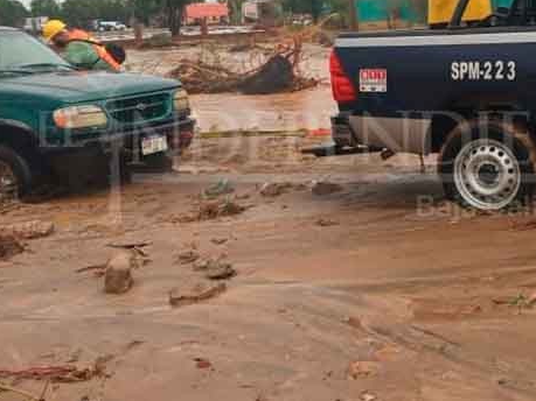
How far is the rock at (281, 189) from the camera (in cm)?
807.0
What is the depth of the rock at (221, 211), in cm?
722.7
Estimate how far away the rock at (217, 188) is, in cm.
820.3
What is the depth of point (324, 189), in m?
7.859
